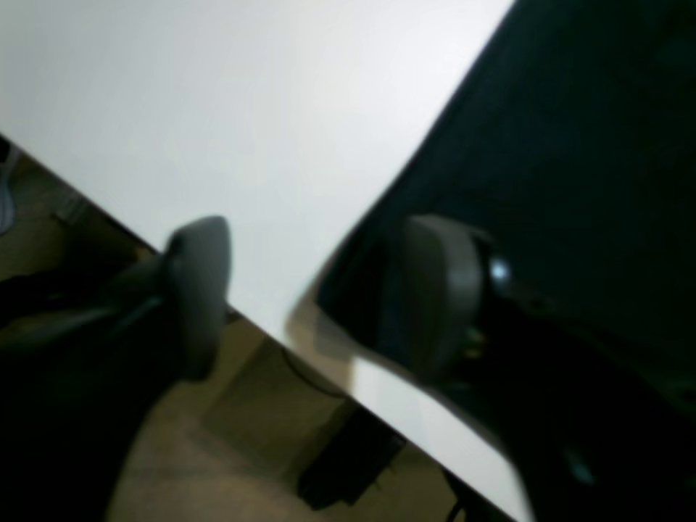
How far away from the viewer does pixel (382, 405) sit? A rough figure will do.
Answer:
0.17 m
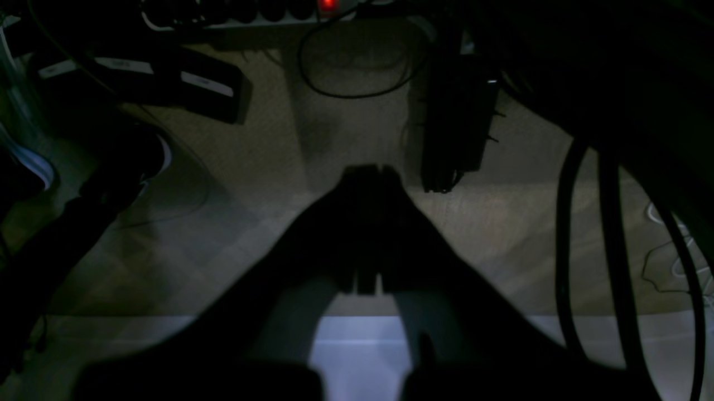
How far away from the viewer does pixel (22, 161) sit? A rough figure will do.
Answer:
0.65 m
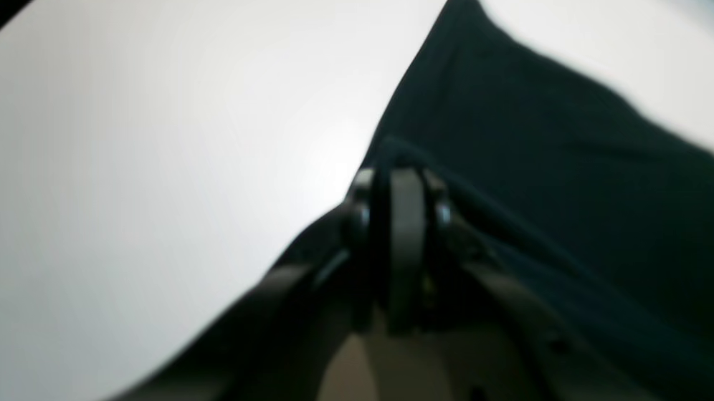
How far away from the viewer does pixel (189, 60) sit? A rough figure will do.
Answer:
0.29 m
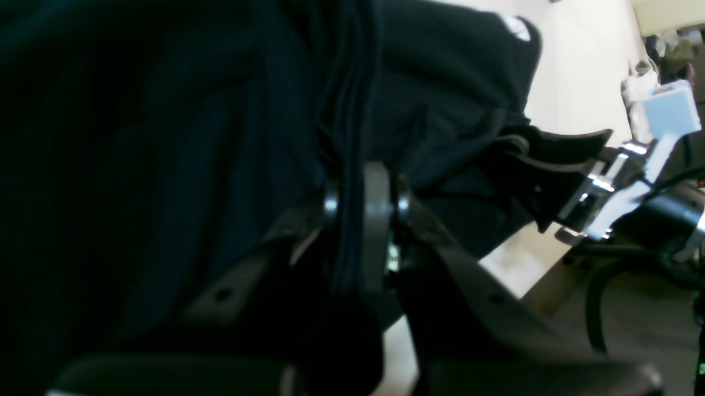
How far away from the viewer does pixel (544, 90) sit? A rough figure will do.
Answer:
0.39 m
